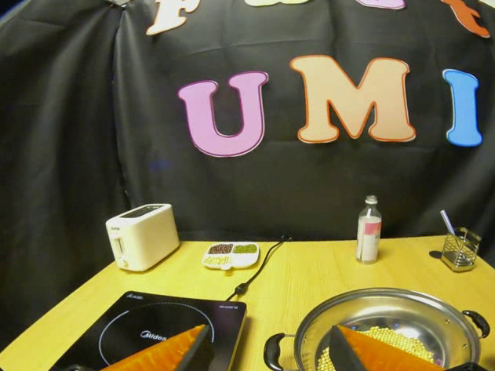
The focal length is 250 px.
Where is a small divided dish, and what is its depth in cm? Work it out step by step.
Pixel: (231, 254)
Edge pixels: (203, 257), (258, 255)
Size in the image = sqrt((258 - 203)^2 + (257 - 255)^2) = 55 px
True size: about 15.8 cm
Depth = focal length * true size / size in the image = 250 * 15.8 / 55 = 71.8 cm
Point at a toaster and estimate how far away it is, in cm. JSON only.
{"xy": [142, 236], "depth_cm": 61.9}
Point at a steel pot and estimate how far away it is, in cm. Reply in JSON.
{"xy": [387, 331], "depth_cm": 33.2}
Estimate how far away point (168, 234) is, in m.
0.737
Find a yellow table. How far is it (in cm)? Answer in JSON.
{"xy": [309, 268], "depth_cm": 63.0}
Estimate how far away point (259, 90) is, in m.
0.647
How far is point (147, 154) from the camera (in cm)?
78.3
